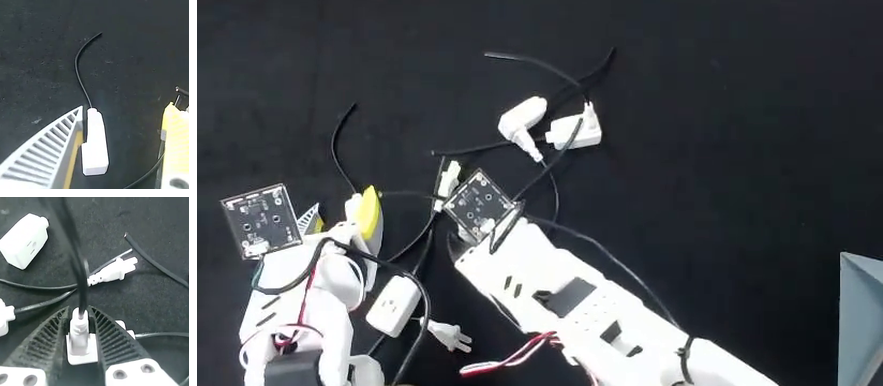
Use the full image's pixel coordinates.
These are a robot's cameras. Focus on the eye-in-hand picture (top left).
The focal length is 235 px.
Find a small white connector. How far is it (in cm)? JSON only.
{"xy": [95, 143], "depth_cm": 19.2}
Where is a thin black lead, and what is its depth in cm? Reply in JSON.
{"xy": [76, 65], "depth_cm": 26.1}
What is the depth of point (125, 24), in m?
0.312
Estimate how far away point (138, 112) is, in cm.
24.3
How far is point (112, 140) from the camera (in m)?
0.224
